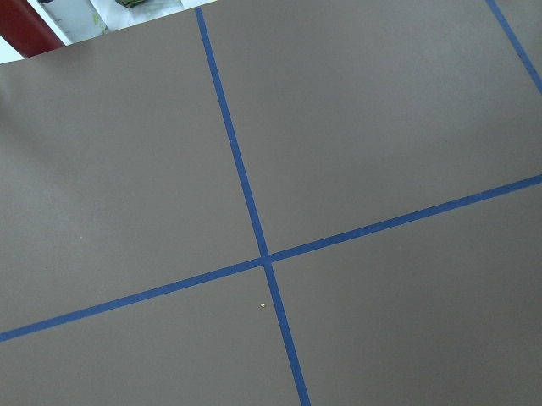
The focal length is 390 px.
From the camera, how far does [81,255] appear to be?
0.494 meters

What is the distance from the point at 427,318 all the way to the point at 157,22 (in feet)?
1.810

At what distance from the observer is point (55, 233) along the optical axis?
1.663ft

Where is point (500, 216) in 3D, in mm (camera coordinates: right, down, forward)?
(268, 13, 459)

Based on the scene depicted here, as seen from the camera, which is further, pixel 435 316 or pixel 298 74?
pixel 298 74

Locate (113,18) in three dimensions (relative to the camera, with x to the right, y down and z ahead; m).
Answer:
(-0.288, -0.343, 0.718)

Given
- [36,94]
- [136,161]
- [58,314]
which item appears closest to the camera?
[58,314]

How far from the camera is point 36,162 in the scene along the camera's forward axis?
1.773 ft

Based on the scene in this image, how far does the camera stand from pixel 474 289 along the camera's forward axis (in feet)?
1.437

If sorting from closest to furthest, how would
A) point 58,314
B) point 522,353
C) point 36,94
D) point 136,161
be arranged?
point 522,353, point 58,314, point 136,161, point 36,94

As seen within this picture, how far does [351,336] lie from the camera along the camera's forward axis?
43.7cm

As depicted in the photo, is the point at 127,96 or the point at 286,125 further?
the point at 127,96

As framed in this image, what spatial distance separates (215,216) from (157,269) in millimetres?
95

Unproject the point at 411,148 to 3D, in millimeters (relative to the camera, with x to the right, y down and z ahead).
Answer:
(176, -72, 495)

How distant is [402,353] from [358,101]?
1.034ft

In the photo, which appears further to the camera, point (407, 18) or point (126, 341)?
point (407, 18)

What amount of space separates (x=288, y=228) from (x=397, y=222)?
5.13 inches

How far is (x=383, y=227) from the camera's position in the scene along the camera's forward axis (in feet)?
1.542

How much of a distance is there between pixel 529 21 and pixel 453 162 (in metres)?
0.243

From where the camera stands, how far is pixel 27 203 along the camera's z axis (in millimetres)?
523

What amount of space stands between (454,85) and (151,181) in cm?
41.7

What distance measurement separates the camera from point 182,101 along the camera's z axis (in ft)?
1.796

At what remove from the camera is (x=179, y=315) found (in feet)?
1.512
